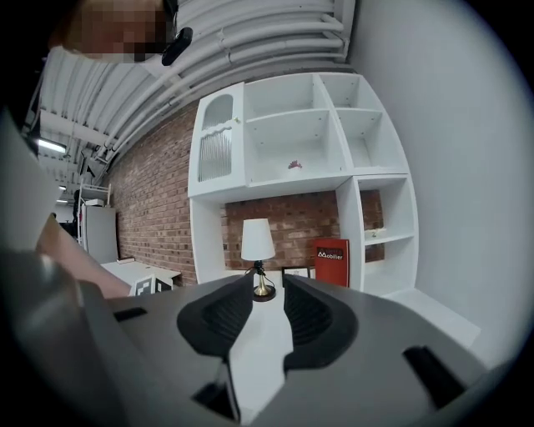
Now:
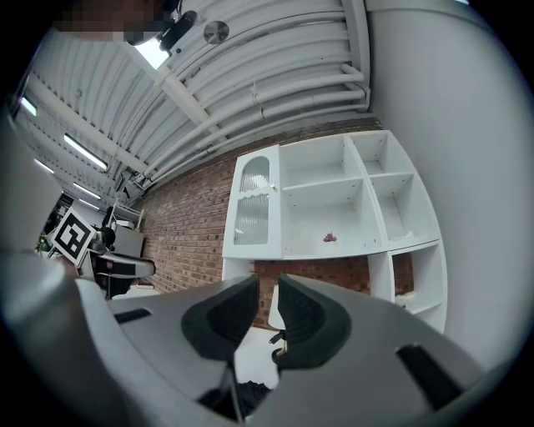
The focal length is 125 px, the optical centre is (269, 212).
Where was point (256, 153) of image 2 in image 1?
[219, 92]
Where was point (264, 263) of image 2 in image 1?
[235, 207]
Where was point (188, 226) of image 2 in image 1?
[156, 186]
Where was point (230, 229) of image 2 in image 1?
[194, 168]
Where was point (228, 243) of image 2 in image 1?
[192, 182]
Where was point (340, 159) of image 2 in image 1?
[309, 100]
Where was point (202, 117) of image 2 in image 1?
[163, 69]
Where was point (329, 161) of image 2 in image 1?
[298, 101]
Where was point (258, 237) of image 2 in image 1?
[221, 169]
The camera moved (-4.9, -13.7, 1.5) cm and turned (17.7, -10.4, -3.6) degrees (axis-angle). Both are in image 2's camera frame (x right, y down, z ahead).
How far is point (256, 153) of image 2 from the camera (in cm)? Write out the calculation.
In image 1: (219, 92)
Lens distortion: too large to triangulate
Estimated depth ≈ 77.4 cm
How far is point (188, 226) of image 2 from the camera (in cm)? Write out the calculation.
In image 1: (156, 186)
Lens distortion: too large to triangulate
Estimated depth ≈ 128.8 cm
